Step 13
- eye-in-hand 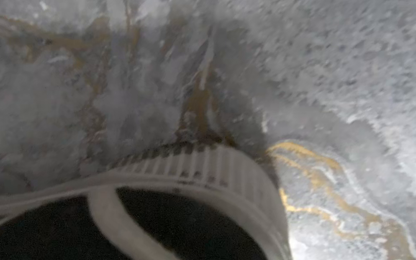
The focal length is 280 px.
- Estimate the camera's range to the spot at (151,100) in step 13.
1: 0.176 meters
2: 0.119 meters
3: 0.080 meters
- 2
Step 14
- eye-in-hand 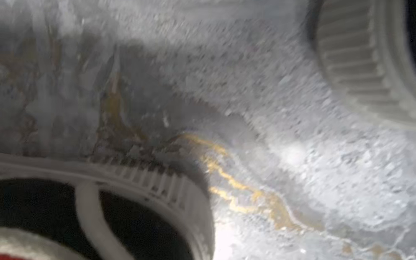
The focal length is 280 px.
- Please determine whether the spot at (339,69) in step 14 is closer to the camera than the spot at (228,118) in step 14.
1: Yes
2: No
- 1
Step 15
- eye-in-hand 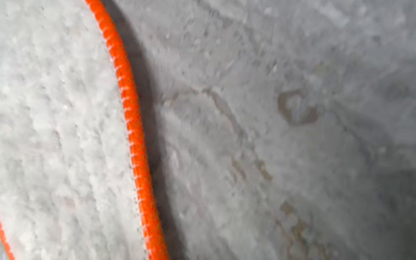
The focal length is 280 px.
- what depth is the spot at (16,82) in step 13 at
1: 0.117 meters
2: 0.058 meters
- 1
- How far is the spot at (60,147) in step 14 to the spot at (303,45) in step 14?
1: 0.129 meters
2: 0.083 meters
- 1
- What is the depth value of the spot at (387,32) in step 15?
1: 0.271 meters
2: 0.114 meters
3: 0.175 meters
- 2
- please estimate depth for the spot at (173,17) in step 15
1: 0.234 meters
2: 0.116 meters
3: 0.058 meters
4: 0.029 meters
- 2
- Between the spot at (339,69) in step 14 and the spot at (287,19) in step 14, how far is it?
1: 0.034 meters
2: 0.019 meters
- 1
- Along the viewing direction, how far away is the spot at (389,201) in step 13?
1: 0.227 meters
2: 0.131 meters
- 2
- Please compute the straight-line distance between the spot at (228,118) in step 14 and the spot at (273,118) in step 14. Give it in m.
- 0.022 meters
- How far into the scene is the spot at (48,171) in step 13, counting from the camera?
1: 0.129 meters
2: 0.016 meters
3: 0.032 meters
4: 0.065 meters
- 1
